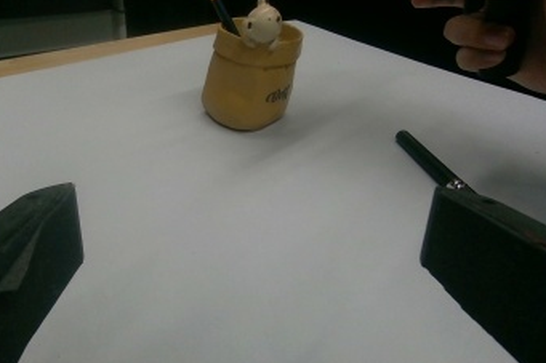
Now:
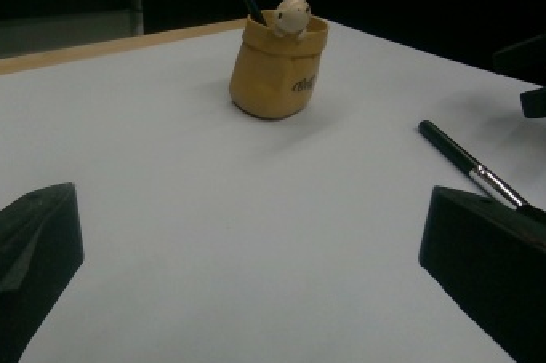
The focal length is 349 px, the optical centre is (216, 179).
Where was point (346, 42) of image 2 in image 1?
[325, 46]
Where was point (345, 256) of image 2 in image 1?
[316, 282]
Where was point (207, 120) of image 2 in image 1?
[178, 133]
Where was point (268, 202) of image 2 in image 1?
[237, 223]
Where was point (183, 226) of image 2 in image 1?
[145, 252]
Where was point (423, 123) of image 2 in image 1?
[400, 134]
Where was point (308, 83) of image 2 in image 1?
[282, 94]
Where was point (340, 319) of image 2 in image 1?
[308, 354]
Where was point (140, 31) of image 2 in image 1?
[122, 33]
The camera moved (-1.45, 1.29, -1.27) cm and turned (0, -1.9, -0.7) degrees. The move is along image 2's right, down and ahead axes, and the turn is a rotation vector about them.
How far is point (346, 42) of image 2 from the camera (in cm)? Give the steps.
Same point in image 1: (325, 46)
Lens distortion: small
Without the rotation = (325, 46) rotated by (0, 1.9, 0.7) degrees = (339, 46)
Parallax in x = 339 − 346 = -7 px, too small to triangulate
Depth ≈ 53.3 cm
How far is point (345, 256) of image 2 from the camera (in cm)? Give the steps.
Same point in image 1: (316, 282)
Lens distortion: small
Without the rotation = (316, 282) rotated by (0, 1.9, 0.7) degrees = (327, 284)
Parallax in y = 284 − 256 = 28 px
Pixels from centre = 284 − 179 = 105 px
Depth = (focal length × move down − pixels from centre × move ahead) ÷ parallax = (349 × 1.29 − 105 × (-1.27)) ÷ 28 = (450.21 − (-133.35)) ÷ 28 = 583.56 ÷ 28 = 20.8 cm
